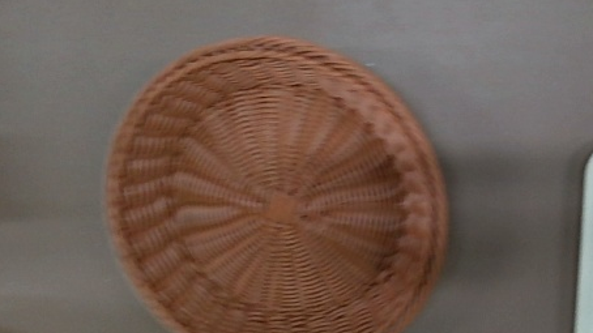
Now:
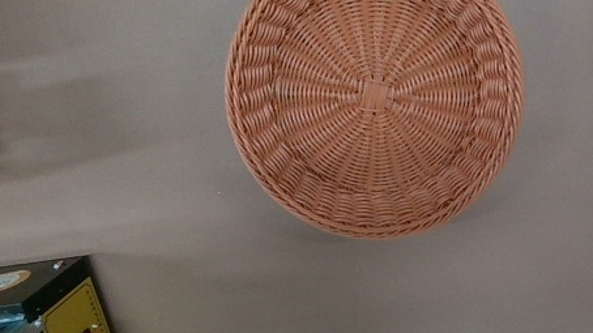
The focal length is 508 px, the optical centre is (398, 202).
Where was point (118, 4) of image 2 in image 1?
[20, 65]
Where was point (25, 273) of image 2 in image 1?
out of view
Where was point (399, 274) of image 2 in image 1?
out of view
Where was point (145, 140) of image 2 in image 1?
[35, 211]
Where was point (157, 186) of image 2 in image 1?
[42, 261]
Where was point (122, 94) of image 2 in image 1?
[15, 159]
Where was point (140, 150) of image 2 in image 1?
[28, 221]
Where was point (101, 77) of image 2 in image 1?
out of view
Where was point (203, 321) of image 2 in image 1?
out of view
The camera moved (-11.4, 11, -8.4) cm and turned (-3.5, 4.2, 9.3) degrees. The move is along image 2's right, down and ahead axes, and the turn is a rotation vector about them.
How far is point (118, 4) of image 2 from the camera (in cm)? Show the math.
In image 1: (20, 65)
Lens distortion: small
Corrected for the turn = (20, 65) rotated by (3.5, -4.2, -9.3) degrees = (-70, 93)
Shift in x = -70 - 118 = -188 px
Pixels from centre = -70 - 398 = -468 px
Depth = (focal length * move right - pixels from centre * move ahead) / shift = (508 * (-11.4) - (-468) * (-8.4)) / (-188) = (-5791.2 - 3931.2) / (-188) = -9722.4 / (-188) = 51.7 cm
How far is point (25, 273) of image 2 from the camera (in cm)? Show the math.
In image 1: out of view, so can't triangulate
Depth ≈ 56.2 cm
